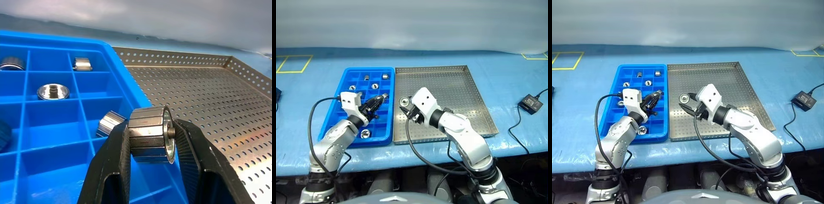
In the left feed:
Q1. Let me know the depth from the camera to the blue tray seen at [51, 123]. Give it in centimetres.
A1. about 19.1 centimetres

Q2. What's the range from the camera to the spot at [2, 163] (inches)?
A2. about 5.0 inches

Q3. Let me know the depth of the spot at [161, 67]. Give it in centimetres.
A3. about 43.2 centimetres

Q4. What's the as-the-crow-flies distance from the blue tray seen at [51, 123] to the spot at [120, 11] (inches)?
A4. about 17.7 inches

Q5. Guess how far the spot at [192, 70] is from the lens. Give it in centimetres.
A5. about 46.4 centimetres

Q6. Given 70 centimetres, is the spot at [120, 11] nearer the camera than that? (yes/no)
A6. yes

